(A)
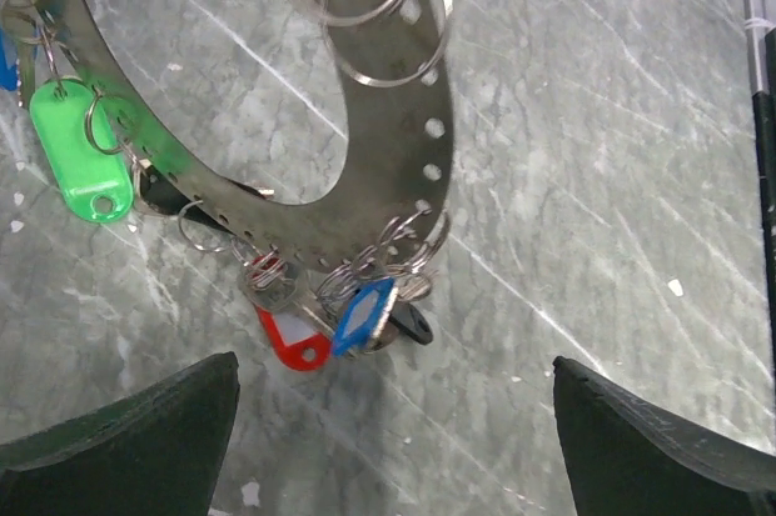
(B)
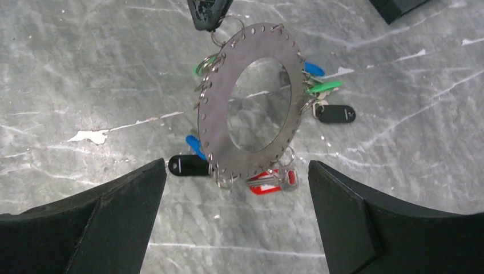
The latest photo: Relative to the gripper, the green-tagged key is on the right.
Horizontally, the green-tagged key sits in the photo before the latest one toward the left.
